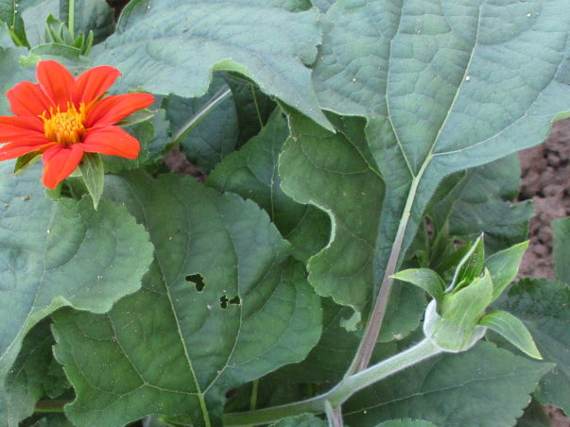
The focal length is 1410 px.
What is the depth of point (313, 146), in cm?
53.7
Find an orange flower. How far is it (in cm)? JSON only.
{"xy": [62, 120], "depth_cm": 48.8}
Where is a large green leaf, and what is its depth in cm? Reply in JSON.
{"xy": [465, 63], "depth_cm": 55.1}
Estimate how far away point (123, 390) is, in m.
0.56
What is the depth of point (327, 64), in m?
0.54
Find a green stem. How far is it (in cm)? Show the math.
Pixel: (341, 387)
Edges: (229, 425), (440, 350)
Apparent size = √((440 - 229)² + (425 - 350)²) = 224 px
Real size ≈ 8.9 cm
Depth = focal length × real size / apparent size = 1410 × 8.9 / 224 = 56.0 cm
